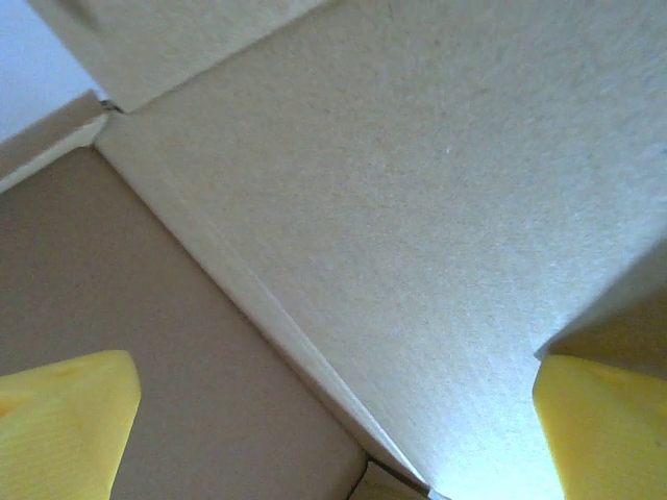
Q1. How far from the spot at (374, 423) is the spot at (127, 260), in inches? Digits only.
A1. 5.7

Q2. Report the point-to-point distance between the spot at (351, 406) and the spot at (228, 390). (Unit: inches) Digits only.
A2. 2.6

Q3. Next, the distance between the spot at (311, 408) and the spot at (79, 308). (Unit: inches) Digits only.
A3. 5.7

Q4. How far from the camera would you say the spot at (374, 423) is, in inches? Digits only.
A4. 8.3

